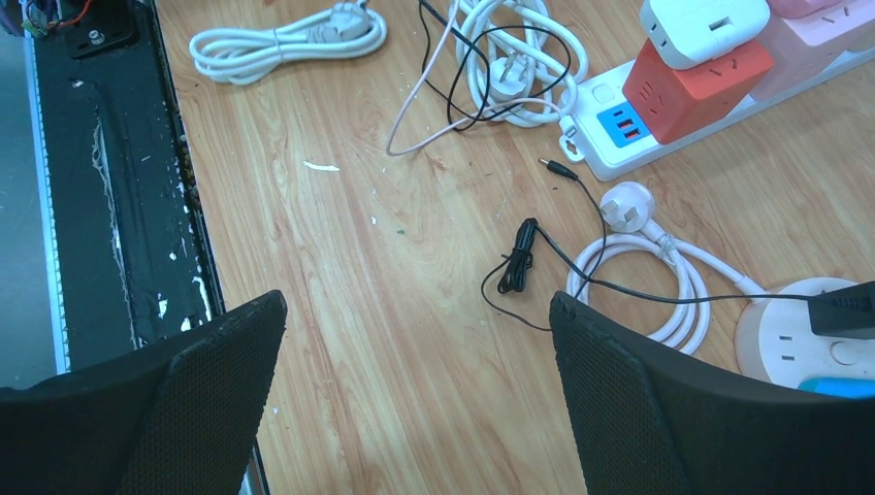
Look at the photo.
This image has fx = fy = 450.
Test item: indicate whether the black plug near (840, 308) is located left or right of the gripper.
That's right.
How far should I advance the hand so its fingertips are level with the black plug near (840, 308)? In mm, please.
The black plug near (840, 308) is 60 millimetres ahead.
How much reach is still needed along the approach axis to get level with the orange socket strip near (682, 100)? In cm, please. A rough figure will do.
18 centimetres or so.
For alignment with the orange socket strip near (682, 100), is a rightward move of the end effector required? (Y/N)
Y
